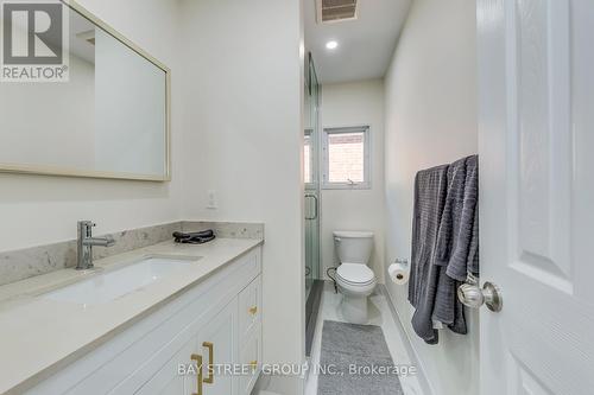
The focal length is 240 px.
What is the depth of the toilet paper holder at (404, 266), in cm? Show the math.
Endpoints: (399, 259), (400, 279)
Real size ≈ 15.8 cm
Size in the image = √((400 - 399)² + (279 - 259)²) = 20 px
Distance = focal length · real size / size in the image = 240 · 15.8 / 20 = 189.6 cm
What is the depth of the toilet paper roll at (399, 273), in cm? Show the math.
Endpoints: (398, 262), (398, 285)
Real size ≈ 15.0 cm
Size in the image = 285 - 262 = 23 px
Distance = focal length · real size / size in the image = 240 · 15.0 / 23 = 156.5 cm
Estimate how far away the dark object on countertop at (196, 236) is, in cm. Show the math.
Endpoints: (173, 238), (216, 235)
Real size ≈ 24.0 cm
Size in the image = √((216 - 173)² + (238 - 235)²) = 43 px
Distance = focal length · real size / size in the image = 240 · 24.0 / 43 = 134.0 cm
